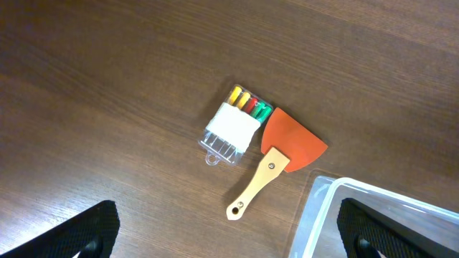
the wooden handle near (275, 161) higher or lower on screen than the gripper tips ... higher
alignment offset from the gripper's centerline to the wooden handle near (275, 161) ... right 6.9 cm / down 12.8 cm
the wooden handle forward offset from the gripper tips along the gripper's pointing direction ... 22.8 cm
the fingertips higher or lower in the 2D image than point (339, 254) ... higher
